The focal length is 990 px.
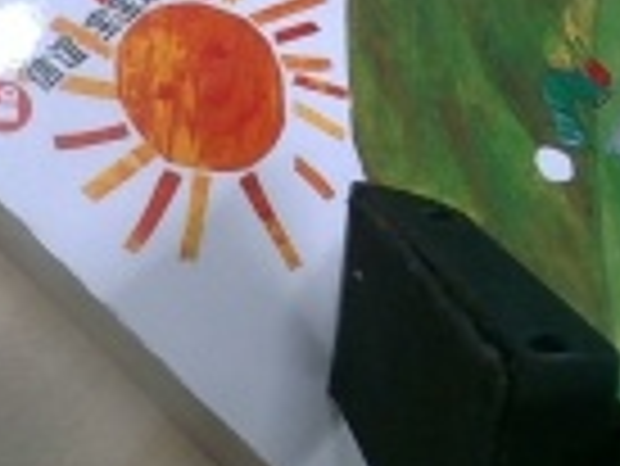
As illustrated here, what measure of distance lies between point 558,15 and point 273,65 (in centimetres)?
4.7

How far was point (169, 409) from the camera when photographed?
114 mm

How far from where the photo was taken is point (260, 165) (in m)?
0.124

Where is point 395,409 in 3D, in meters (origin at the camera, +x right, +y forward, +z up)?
(0.007, 0.087, -0.015)

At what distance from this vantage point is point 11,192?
11.0 cm

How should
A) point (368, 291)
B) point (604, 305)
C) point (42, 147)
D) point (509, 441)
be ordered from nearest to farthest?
point (509, 441)
point (368, 291)
point (42, 147)
point (604, 305)

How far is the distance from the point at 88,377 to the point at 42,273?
0.013 meters

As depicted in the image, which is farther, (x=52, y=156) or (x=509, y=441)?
(x=52, y=156)

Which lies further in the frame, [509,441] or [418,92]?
[418,92]

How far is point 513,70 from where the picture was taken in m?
0.146

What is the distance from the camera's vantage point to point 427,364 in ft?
0.268

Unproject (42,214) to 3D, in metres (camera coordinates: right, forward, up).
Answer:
(-0.031, 0.111, 0.002)

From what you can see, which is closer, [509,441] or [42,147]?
[509,441]

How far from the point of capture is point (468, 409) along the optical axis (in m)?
0.075

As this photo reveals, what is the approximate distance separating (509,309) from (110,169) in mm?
55

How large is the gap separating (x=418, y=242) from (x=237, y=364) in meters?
0.035

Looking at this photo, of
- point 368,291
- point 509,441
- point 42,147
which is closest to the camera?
point 509,441

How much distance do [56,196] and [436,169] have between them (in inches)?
1.99

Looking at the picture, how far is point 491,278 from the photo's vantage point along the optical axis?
0.082 meters

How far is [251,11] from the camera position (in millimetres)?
131

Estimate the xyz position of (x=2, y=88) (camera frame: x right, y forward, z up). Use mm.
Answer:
(-37, 114, 18)

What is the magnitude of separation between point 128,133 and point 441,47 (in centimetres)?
4.8

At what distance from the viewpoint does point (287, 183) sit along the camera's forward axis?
125mm
